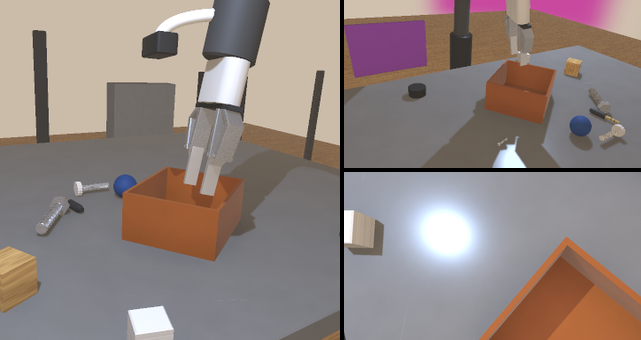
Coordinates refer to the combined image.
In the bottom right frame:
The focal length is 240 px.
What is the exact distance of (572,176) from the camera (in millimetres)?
230

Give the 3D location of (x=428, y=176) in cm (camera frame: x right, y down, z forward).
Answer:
(-6.5, -8.1, 26.2)

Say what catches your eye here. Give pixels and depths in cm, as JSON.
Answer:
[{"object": "cube", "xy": [348, 229], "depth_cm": 23.6}]

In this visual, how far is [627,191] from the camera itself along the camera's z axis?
21.8cm

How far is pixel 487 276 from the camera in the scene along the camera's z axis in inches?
9.26

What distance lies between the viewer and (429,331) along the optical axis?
241 millimetres

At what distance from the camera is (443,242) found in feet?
0.818

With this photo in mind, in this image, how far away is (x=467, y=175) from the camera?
0.253m

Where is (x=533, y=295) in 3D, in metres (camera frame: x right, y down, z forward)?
(0.040, 0.038, 0.221)

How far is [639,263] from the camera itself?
207mm

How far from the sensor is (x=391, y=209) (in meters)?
0.265
